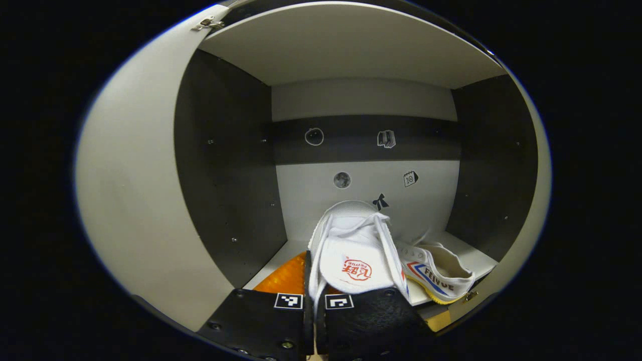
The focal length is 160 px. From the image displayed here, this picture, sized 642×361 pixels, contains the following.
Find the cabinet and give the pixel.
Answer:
[225,165]

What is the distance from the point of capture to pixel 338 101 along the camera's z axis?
0.227 meters

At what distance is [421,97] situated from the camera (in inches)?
8.11

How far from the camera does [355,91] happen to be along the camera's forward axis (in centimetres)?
21.9

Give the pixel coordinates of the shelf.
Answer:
(281, 253)

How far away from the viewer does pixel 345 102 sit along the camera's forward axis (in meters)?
0.227

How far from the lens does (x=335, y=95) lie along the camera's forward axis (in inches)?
8.84

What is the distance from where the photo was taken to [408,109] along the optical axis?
217 millimetres

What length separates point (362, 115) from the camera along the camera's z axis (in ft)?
0.755

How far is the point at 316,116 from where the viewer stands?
0.238 metres

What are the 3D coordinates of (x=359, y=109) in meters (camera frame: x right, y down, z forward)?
(0.063, -0.133, 0.228)

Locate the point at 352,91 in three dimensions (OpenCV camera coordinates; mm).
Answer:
(53, -170, 219)
